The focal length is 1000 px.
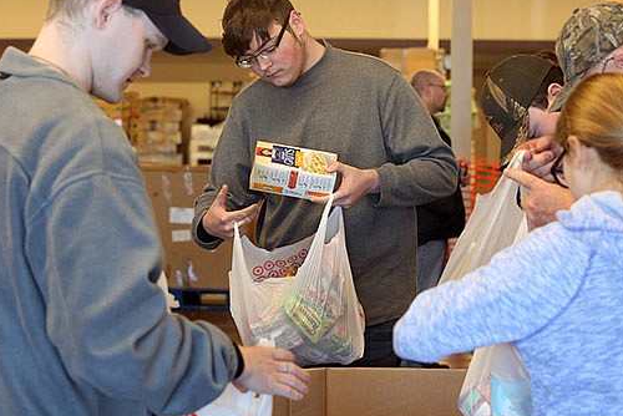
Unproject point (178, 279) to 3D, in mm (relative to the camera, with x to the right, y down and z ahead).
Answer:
(-975, 527, 7384)

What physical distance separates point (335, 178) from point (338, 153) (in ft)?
0.57

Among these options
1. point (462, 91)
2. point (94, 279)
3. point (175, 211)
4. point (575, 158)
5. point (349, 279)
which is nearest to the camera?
point (94, 279)

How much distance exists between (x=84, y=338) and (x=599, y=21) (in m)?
1.15

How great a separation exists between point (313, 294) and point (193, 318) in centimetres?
553

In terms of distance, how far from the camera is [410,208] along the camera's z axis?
2.68 meters

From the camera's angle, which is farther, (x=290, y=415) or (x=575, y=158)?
(x=290, y=415)

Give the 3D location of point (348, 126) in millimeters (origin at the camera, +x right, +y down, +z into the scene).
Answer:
(94, -208, 2555)

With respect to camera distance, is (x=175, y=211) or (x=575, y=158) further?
(x=175, y=211)

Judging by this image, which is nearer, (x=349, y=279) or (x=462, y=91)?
(x=349, y=279)

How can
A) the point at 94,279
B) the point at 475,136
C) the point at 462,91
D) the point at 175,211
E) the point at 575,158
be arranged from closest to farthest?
the point at 94,279, the point at 575,158, the point at 462,91, the point at 175,211, the point at 475,136

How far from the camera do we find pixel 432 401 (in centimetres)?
235

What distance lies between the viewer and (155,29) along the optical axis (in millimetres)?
1522

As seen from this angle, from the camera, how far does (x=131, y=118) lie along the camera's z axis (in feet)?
39.1

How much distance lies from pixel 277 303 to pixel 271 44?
64 cm

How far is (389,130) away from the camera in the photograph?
2574mm

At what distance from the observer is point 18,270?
1389 millimetres

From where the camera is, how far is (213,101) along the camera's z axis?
1302 cm

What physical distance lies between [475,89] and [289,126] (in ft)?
36.0

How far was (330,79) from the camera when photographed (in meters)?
2.59

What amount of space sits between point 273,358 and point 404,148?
1.04 m

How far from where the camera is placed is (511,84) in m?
2.31

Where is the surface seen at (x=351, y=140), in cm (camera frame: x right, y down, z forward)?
(10, -17, 255)
